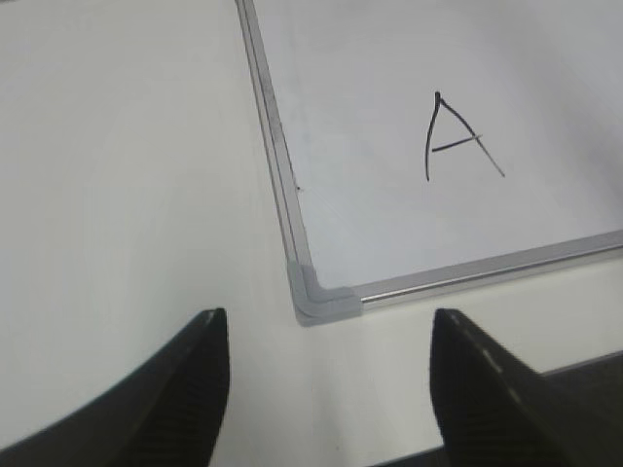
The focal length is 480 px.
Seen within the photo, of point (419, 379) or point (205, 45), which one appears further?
point (205, 45)

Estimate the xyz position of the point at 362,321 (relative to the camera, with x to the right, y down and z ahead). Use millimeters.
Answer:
(36, 74, 338)

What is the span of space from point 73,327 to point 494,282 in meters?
0.307

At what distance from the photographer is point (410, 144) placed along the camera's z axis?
16.35 inches

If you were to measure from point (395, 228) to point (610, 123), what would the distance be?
0.701ft

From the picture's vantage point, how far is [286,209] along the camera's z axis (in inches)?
15.33

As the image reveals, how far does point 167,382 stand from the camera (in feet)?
0.274

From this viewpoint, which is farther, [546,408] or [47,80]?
[47,80]

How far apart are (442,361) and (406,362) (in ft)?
0.742

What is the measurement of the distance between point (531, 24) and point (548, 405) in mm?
501

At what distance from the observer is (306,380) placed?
0.319 meters

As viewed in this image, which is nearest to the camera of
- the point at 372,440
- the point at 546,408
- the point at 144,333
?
the point at 546,408

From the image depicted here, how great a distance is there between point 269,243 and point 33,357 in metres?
0.184

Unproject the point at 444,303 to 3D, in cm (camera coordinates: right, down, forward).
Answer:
(9.4, 6.1, 34.2)

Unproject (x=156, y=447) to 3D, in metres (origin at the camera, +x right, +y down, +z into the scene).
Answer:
(-0.024, 0.035, 0.073)

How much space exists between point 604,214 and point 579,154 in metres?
0.059

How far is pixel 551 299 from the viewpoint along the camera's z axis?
33.9 centimetres

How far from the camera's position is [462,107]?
433 millimetres

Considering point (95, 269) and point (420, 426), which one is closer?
point (420, 426)

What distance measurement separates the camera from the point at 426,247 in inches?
14.21

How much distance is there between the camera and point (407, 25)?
0.498m

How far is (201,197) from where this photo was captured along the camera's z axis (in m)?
0.405

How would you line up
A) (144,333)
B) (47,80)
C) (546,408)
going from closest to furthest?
(546,408), (144,333), (47,80)
